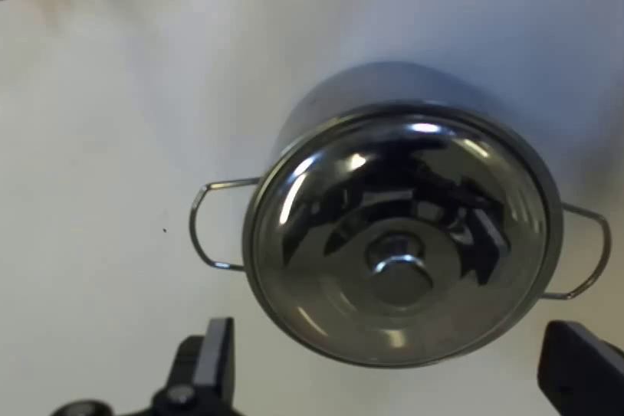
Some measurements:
Q: Before I do anything, I need to know how wide the lid is. (Unit: m)
A: About 0.092 m
Q: Say the depth of the lid. (Unit: m)
A: About 0.176 m
